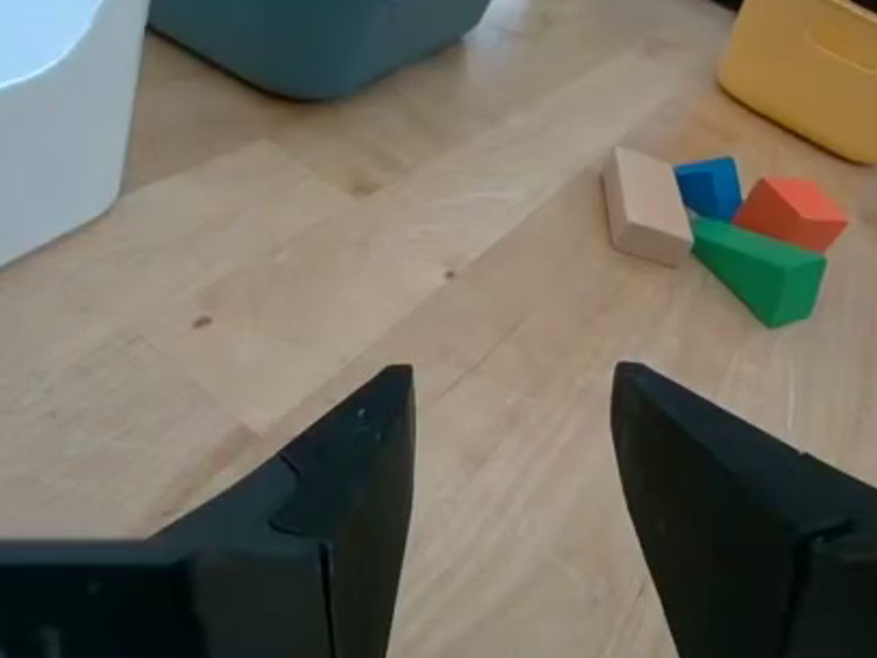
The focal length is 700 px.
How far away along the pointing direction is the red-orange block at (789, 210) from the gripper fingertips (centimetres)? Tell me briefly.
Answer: 18.7 cm along the approach axis.
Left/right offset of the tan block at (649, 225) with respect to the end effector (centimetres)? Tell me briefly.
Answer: Something like 7.0 cm to the right.
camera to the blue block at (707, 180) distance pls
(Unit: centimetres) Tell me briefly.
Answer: 31.7 cm from the camera.
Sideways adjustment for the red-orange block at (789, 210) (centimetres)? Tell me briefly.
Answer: That's 13.4 cm to the right.
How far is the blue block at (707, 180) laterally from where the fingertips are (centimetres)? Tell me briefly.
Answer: Best guess: 11.0 cm to the right.
